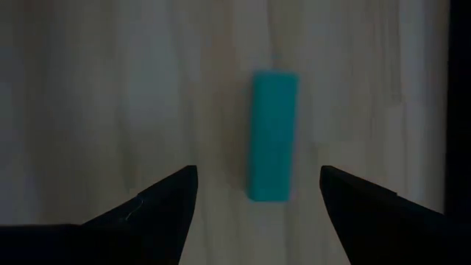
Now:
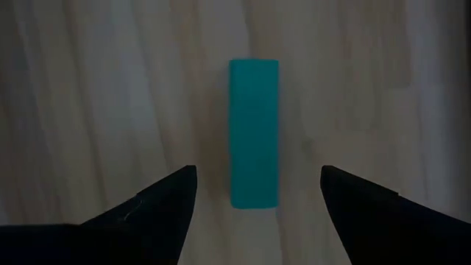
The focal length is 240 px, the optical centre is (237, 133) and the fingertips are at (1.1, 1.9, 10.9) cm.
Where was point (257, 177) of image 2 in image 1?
[274, 173]
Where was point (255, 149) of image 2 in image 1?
[273, 149]
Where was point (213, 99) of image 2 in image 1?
[236, 102]
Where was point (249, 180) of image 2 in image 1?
[267, 176]
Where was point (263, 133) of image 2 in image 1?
[281, 136]
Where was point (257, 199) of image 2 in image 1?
[274, 193]
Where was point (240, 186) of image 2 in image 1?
[259, 181]
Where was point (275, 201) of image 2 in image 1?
[287, 195]
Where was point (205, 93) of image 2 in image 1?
[230, 96]
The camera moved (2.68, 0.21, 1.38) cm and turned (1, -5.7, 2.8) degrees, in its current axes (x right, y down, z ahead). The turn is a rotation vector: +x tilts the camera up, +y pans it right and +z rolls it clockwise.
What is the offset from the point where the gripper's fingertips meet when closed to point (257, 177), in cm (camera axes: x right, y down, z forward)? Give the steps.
Same point in image 1: (274, 173)
Lens distortion: small
With the camera's turn undone = (274, 173) rotated by (-1, 5.7, -2.8) degrees = (301, 176)
Shift in x = 301 - 257 = 44 px
Pixels from centre = 301 - 237 = 64 px
Depth = (focal length × move right - pixels from centre × move ahead) / shift = (240 × 2.68 - 64 × 1.38) / 44 = (643.2 - 88.32) / 44 = 554.88 / 44 = 12.6 cm
Right of the camera = (x - centre x) × depth / focal length = (257 - 237) × 12.6 / 240 = 1.1 cm
Down from the camera = (y - centre y) × depth / focal length = (177 - 133) × 12.6 / 240 = 2.3 cm
Offset = (right, down, depth) - fingertips = (1.1, 2.3, 12.6) - (1.1, 1.9, 10.9) = (0.0, 0.4, 1.7) cm
Is that point where the fingertips would close? maybe
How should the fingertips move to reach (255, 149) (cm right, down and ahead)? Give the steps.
Same point in image 1: (273, 149)
Lens distortion: small
With the camera's turn undone = (273, 149) rotated by (-1, 5.7, -2.8) degrees = (299, 151)
Shift in x = 299 - 255 = 44 px
Pixels from centre = 299 - 237 = 62 px
Depth = (focal length × move right - pixels from centre × move ahead) / shift = (240 × 2.68 - 62 × 1.38) / 44 = (643.2 - 85.56) / 44 = 557.64 / 44 = 12.7 cm
Right of the camera = (x - centre x) × depth / focal length = (255 - 237) × 12.7 / 240 = 1.0 cm
Down from the camera = (y - centre y) × depth / focal length = (149 - 133) × 12.7 / 240 = 0.8 cm
Offset = (right, down, depth) - fingertips = (1.0, 0.8, 12.7) - (1.1, 1.9, 10.9) = (-0.1, -1.1, 1.8) cm
Is that point where the fingertips would close? no
